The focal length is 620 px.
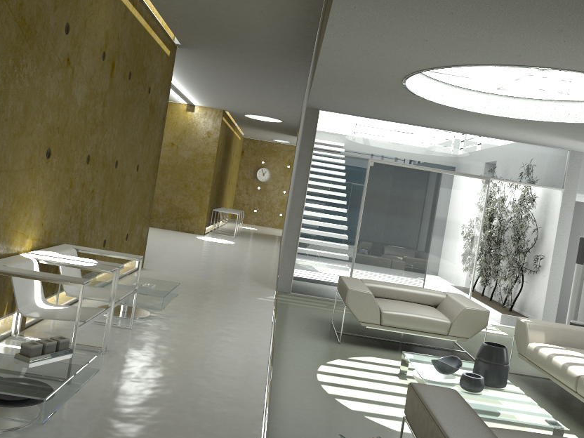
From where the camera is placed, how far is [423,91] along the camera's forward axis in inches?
266

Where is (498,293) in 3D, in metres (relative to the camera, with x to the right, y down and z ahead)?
(3.66, 1.32, 11.02)

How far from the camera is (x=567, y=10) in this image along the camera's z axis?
349 cm

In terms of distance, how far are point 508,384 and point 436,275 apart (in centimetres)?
412

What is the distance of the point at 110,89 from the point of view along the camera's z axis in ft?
20.7

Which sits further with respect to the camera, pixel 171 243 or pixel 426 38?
pixel 171 243

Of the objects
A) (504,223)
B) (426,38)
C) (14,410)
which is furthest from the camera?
(504,223)

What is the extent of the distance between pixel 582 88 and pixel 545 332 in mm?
2538

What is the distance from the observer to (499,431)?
3.14m

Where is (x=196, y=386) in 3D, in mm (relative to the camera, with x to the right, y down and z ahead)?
(-668, 1167, 4368)

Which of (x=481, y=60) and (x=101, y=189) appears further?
(x=101, y=189)

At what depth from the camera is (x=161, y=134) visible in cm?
904

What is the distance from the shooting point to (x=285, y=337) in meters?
6.27

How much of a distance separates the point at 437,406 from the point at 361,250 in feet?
20.4

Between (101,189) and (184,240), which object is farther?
(184,240)

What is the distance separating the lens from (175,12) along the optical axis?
283 inches

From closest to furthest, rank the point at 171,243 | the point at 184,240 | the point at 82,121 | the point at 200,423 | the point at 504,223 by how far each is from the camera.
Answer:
the point at 200,423 < the point at 82,121 < the point at 504,223 < the point at 171,243 < the point at 184,240

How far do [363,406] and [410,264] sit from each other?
15.6 feet

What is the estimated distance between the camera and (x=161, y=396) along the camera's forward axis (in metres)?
4.07

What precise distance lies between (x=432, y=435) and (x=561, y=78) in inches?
183

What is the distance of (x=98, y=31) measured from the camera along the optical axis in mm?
5669

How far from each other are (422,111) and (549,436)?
17.2 feet

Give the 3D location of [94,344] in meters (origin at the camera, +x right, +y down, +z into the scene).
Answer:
(-1.58, 1.00, 4.99)
